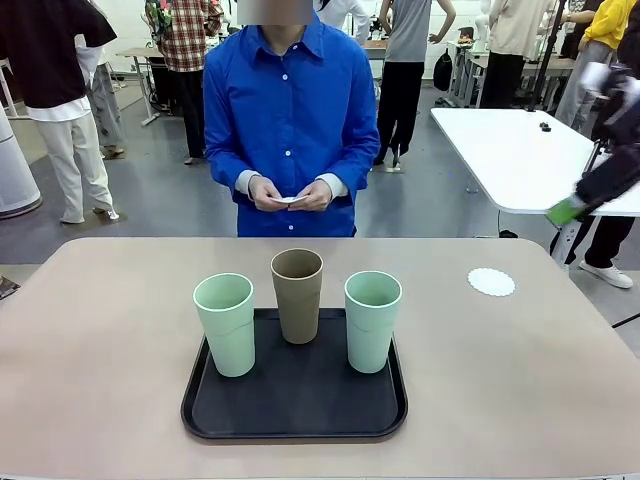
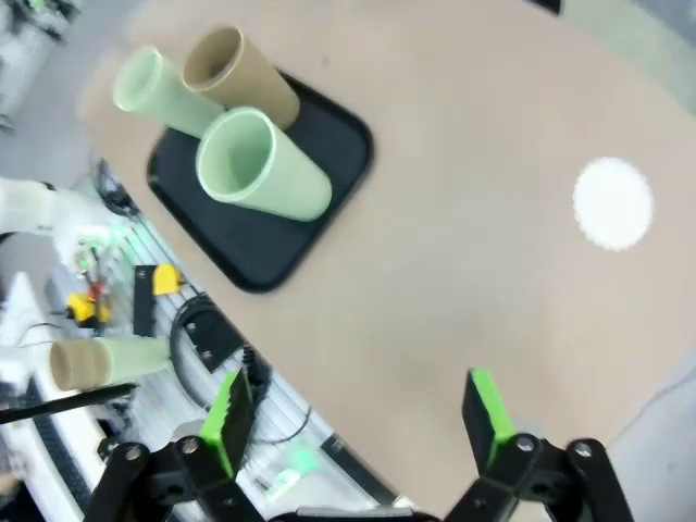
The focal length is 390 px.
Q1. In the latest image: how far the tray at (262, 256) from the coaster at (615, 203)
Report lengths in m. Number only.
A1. 0.431

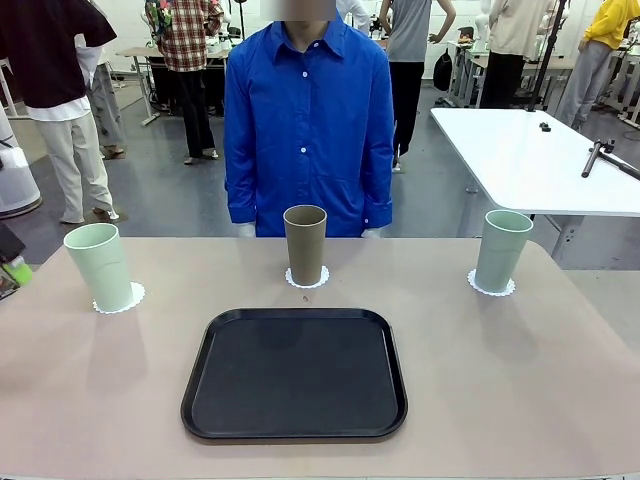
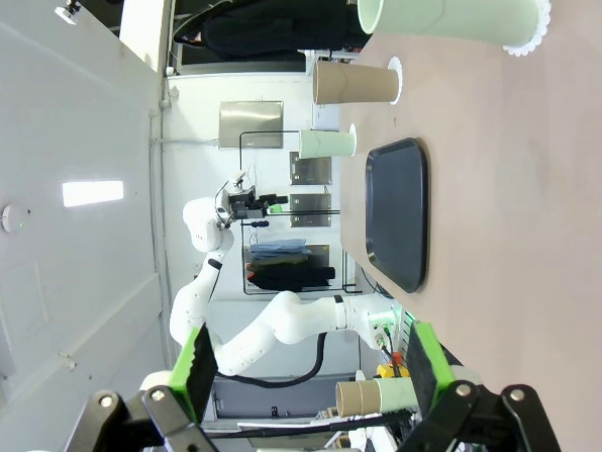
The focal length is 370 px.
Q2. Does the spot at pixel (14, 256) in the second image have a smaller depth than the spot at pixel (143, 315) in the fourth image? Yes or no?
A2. yes

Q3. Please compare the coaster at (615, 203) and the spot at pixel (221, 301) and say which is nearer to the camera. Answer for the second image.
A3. coaster at (615, 203)

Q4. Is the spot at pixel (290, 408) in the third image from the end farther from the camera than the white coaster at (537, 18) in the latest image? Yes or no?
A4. yes

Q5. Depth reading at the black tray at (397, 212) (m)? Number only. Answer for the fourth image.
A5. 0.682

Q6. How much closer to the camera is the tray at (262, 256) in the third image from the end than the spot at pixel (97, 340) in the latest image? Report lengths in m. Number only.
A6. 1.979

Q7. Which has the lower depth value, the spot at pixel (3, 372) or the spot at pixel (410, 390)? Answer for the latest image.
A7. spot at pixel (410, 390)

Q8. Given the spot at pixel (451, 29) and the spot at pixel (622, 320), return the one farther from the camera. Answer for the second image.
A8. spot at pixel (451, 29)

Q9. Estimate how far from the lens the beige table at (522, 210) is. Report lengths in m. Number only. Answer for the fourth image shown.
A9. 0.317

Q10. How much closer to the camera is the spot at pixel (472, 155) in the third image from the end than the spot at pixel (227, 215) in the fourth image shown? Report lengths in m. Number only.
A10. 0.667

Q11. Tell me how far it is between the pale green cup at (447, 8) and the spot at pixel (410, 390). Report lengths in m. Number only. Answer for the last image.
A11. 0.780

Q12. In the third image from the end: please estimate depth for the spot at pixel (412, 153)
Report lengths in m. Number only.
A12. 0.448

